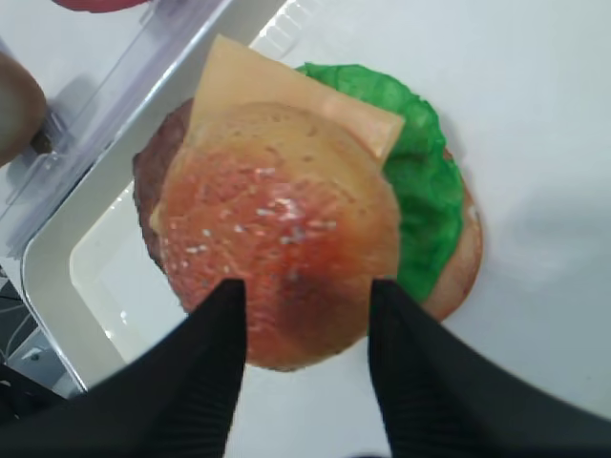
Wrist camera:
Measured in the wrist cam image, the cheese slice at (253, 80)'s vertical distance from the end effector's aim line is 5.1 centimeters up.
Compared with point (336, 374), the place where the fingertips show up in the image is higher.
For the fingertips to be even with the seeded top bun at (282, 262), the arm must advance 0.9 centimeters.
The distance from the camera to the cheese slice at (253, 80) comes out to 17.4 centimeters.
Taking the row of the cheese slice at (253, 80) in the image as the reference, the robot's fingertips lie below it.
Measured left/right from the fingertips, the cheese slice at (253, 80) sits 1.9 centimeters to the left.
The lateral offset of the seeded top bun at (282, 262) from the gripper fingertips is 0.7 centimeters to the left.
